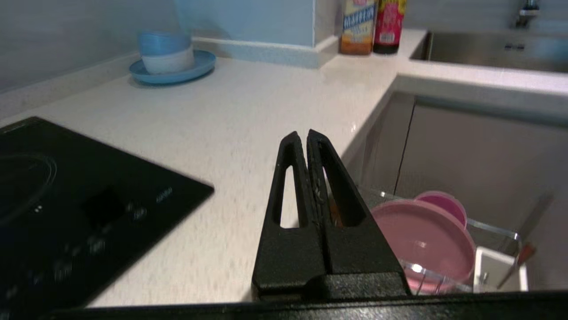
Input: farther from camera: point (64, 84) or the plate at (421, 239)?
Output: Point (64, 84).
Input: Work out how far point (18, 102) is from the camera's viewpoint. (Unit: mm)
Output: 559 mm.
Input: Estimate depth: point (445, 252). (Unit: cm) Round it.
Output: 50 cm.
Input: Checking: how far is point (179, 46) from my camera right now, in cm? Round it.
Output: 64 cm.
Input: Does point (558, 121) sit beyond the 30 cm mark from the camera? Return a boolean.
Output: True
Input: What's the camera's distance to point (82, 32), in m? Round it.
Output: 0.65 m.
